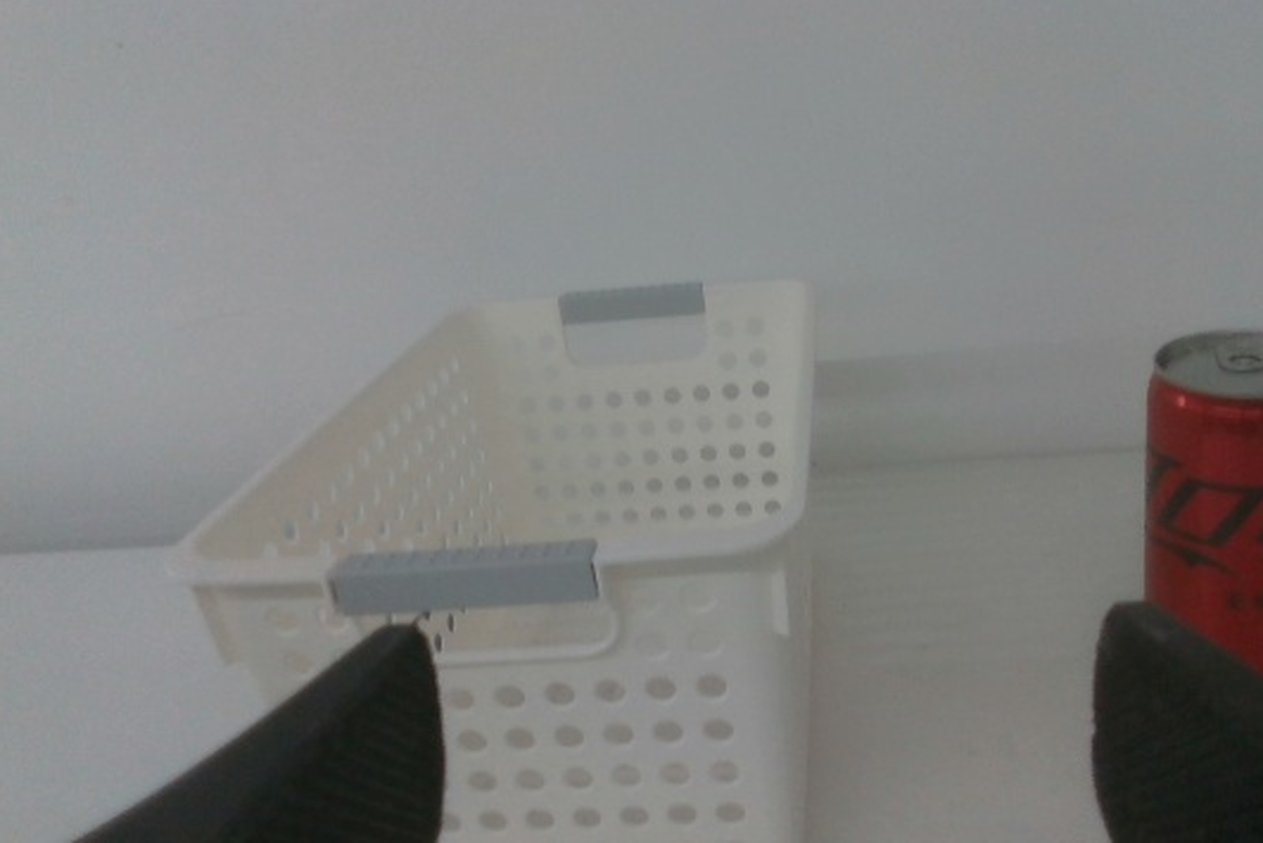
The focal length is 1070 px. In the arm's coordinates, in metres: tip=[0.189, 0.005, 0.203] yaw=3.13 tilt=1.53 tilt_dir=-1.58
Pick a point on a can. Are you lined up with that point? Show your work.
Can: pixel (1242, 511)
Spot straight below the gripper: below the image
Error right in the image ≈ 0.140 m
Error up in the image ≈ 0.182 m
Image right, in the arm's axes = (cos(yaw), sin(yaw)) = (cos(3.13), sin(3.13)) = (-1.000, 0.012)
Image up, in the arm's axes = (-sin(yaw), cos(yaw)) = (-0.012, -1.000)
Move = error right × image right + error up × image up = 0.140 × (-1.000, 0.012) + 0.182 × (-0.012, -1.000) = (-0.142, -0.180) m
New position = tip + move = (0.189, 0.005) + (-0.142, -0.180) = (0.047, -0.175) m
Length of the move = √((-0.142)² + (-0.180)²) = 0.229 m
Lined up (within 0.02 m)? 0.229 ≥ 0.02, so no
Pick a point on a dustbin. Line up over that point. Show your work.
Dustbin: pixel (544, 559)
Spot straight below the gripper: below the image
Error right in the image ≈ -0.059 m
Error up in the image ≈ 0.150 m
Image right, in the arm's axes = (cos(yaw), sin(yaw)) = (cos(3.13), sin(3.13)) = (-1.000, 0.012)
Image up, in the arm's axes = (-sin(yaw), cos(yaw)) = (-0.012, -1.000)
Move = error right × image right + error up × image up = -0.059 × (-1.000, 0.012) + 0.150 × (-0.012, -1.000) = (0.057, -0.151) m
New position = tip + move = (0.189, 0.005) + (0.057, -0.151) = (0.246, -0.146) m
Length of the move = √(0.057² + (-0.151)²) = 0.161 m
Lined up to begin with (within 0.02 m)? 0.161 ≥ 0.02, so no
